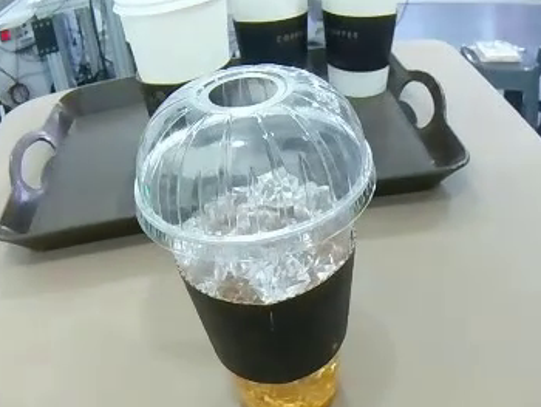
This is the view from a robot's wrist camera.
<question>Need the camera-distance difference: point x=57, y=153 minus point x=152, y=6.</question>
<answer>Around 187 mm, I think.</answer>
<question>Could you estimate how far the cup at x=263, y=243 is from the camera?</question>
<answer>The depth is 180 mm.</answer>
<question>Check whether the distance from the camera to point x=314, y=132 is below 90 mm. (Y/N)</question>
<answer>N</answer>
